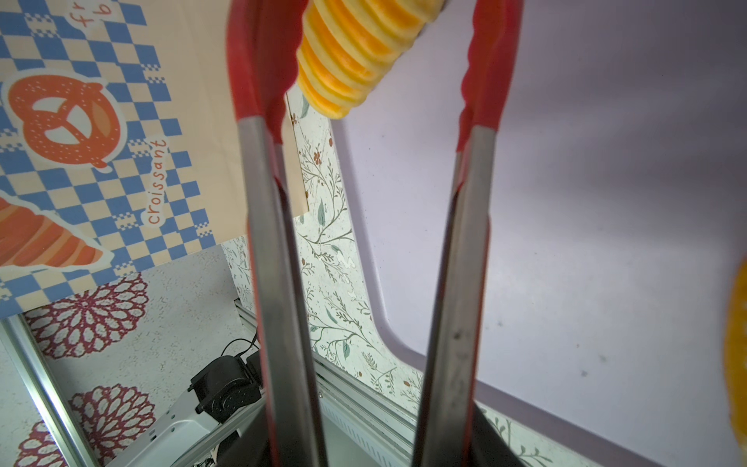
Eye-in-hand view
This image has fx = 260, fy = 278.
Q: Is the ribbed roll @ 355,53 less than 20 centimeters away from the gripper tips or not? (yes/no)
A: Yes
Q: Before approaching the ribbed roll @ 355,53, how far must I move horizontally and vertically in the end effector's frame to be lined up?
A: 0.7 centimeters left / 10.3 centimeters up
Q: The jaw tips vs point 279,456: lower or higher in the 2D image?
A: Higher
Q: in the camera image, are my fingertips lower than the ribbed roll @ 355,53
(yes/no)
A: Yes
